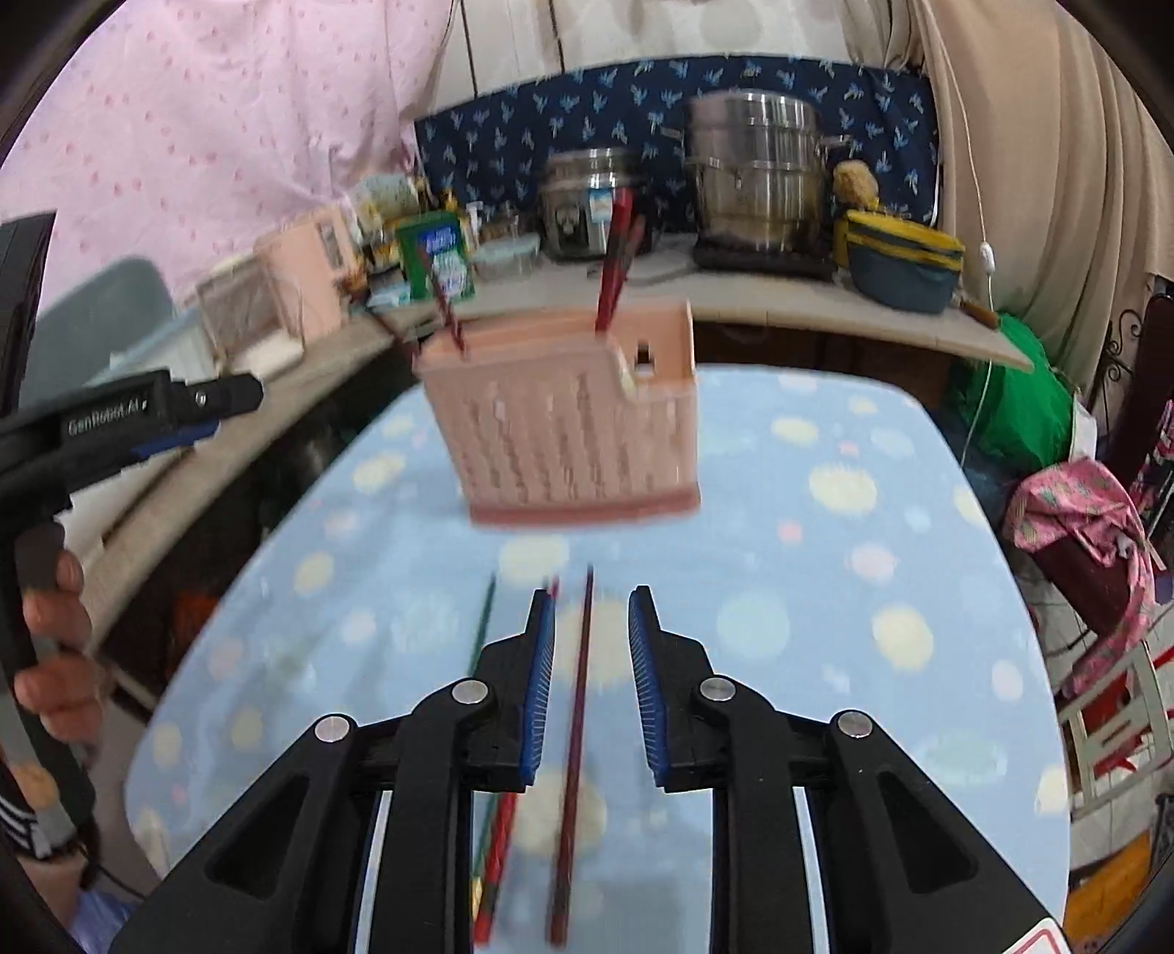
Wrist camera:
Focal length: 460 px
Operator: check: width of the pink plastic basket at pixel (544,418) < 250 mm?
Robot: Yes.
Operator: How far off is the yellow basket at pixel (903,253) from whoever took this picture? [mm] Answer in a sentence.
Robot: Looking through the camera, the yellow basket at pixel (903,253) is about 517 mm away.
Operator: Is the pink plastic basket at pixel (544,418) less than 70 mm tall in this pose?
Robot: No.
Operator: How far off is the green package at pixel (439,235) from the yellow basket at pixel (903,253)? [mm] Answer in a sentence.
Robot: The segment joining the yellow basket at pixel (903,253) and the green package at pixel (439,235) has a length of 802 mm.
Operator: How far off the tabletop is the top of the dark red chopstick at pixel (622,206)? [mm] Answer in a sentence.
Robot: Measured up from the tabletop, the highest point of the dark red chopstick at pixel (622,206) is at 227 mm.
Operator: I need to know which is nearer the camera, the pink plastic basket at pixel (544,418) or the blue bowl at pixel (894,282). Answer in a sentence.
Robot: Of the pink plastic basket at pixel (544,418) and the blue bowl at pixel (894,282), the shallower in depth is the pink plastic basket.
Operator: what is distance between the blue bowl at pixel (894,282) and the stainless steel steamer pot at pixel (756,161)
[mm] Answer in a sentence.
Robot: The blue bowl at pixel (894,282) and the stainless steel steamer pot at pixel (756,161) are 315 mm apart.
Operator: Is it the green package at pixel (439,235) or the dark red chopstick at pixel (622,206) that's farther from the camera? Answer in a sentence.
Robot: Between the green package at pixel (439,235) and the dark red chopstick at pixel (622,206), the greater distance from the camera belongs to the green package.
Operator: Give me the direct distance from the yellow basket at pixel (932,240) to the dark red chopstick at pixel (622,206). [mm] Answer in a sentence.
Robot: The real-world distance between the yellow basket at pixel (932,240) and the dark red chopstick at pixel (622,206) is approximately 808 mm.
